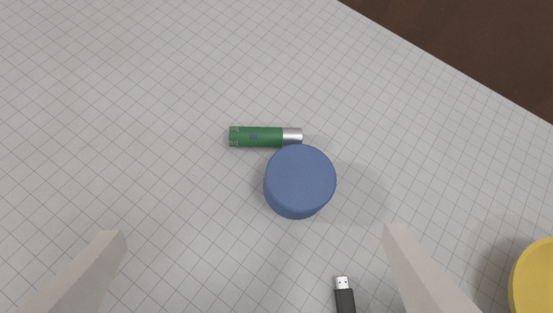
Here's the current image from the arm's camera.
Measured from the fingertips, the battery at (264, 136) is 0.098 m away.
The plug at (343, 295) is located 0.093 m from the end effector's fingertips.
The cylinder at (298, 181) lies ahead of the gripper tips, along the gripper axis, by 0.065 m.
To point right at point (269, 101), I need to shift 0.004 m right and 0.010 m up.
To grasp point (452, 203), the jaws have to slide right.
